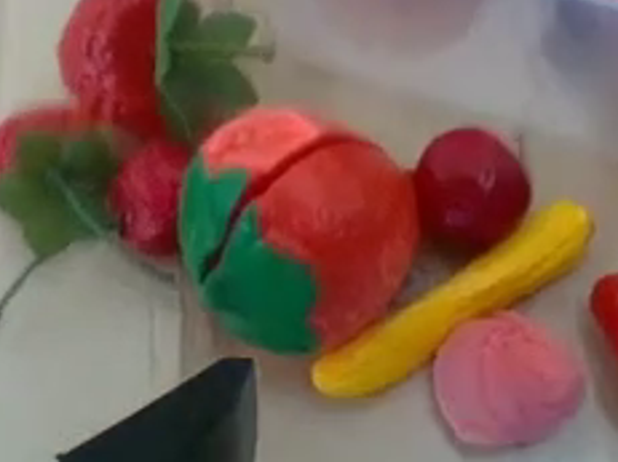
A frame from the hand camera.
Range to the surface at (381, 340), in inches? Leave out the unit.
6.6

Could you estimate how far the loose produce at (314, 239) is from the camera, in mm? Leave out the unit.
147

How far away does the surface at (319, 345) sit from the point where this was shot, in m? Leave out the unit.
0.158

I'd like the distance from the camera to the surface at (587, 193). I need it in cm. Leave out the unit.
18.8

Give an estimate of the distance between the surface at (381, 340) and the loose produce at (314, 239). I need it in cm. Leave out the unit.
3.0

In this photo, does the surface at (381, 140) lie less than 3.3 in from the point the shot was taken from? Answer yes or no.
No

